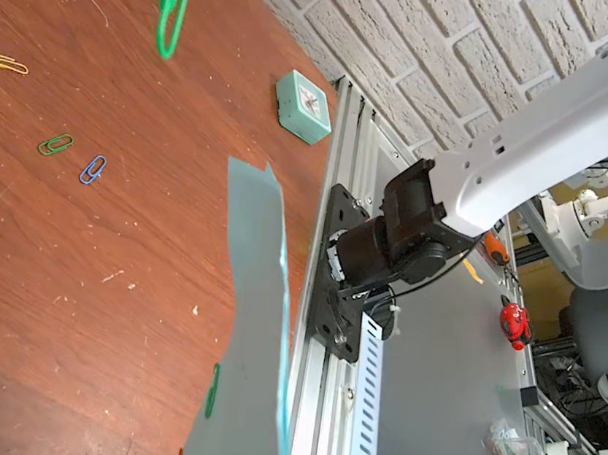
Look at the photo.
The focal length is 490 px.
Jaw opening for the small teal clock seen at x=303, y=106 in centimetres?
7.8
